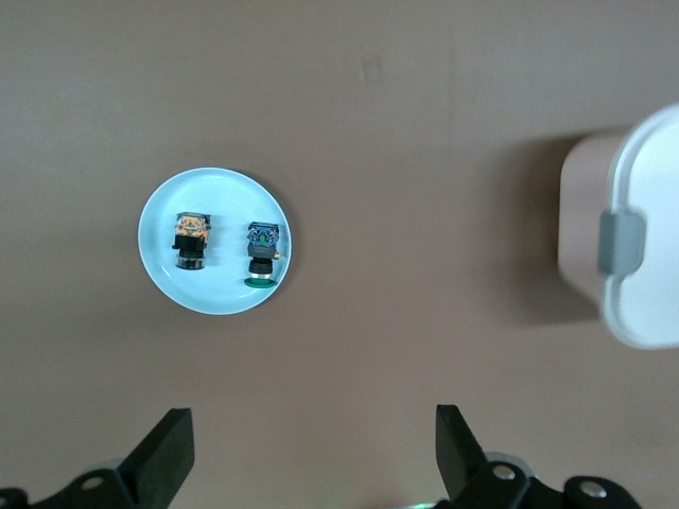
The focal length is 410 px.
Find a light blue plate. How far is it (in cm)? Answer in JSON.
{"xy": [227, 195], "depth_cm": 50.3}
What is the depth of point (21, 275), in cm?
51.6
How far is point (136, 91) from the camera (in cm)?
46.8
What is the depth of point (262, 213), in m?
0.510
